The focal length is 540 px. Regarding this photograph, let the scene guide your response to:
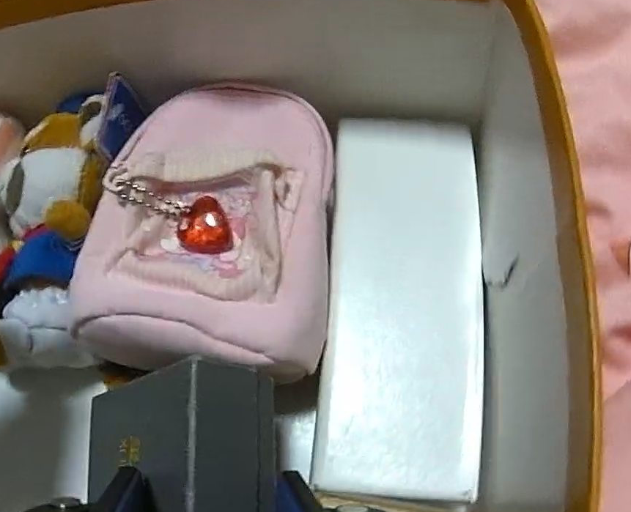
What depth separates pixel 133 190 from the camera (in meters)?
0.192

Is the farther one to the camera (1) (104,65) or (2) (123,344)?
(1) (104,65)

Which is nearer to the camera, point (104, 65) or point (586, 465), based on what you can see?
point (586, 465)

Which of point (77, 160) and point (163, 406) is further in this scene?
point (77, 160)

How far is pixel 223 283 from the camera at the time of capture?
7.02 inches

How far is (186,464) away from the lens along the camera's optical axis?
0.118 meters

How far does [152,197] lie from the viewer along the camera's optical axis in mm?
192

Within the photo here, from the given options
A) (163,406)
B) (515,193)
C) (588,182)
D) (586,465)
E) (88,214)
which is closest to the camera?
(586,465)

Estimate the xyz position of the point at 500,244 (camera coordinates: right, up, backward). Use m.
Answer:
(0.065, 0.006, -0.185)

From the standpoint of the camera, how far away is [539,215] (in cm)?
14.6

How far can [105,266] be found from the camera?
0.598ft

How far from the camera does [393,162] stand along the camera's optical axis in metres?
0.225

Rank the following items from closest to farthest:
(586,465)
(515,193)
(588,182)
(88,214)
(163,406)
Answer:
(586,465)
(163,406)
(515,193)
(88,214)
(588,182)

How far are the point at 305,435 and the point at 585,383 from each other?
0.409 feet

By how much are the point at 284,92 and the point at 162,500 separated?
165 millimetres

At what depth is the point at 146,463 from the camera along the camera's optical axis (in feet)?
0.428

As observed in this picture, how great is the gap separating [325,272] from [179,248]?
51 mm

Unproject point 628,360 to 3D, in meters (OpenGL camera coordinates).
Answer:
(0.121, -0.033, -0.182)

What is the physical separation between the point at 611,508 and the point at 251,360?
0.131 m

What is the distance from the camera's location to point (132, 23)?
0.195 m

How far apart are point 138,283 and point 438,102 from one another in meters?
0.142

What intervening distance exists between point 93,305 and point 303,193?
8.2 cm

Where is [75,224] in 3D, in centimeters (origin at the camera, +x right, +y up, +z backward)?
(-8.8, 1.4, -19.1)
